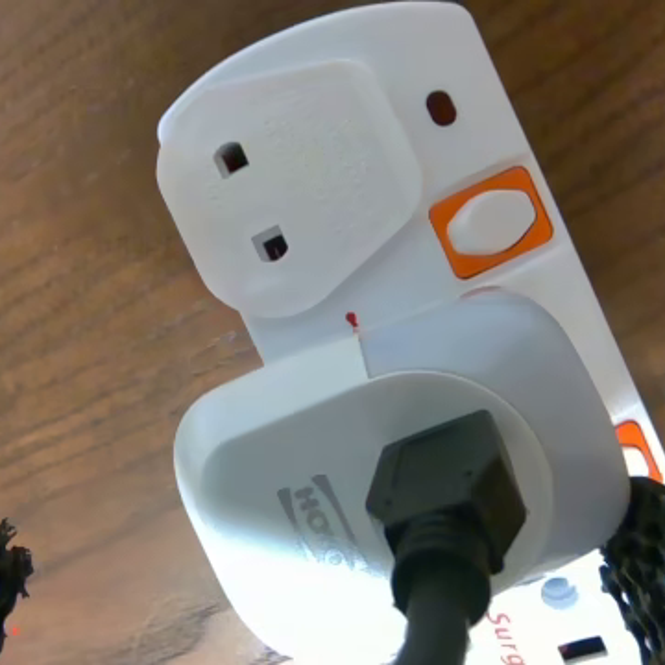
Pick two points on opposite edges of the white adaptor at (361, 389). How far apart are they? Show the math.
Actual span ≈ 8.5 cm
Edge pixels: (175, 471), (590, 289)
Span in pixels = √((590 − 175)² + (471 − 289)²) = 453 px
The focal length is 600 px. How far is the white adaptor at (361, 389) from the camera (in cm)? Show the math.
Depth = focal length × actual span ÷ span in pixels = 600 × 8.5 ÷ 453 = 11.3 cm
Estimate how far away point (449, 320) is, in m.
0.092
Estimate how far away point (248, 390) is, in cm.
9.7
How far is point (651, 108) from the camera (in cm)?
12.5
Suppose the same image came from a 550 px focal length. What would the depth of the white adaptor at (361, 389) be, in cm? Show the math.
Depth = focal length × actual span ÷ span in pixels = 550 × 8.5 ÷ 453 = 10.3 cm
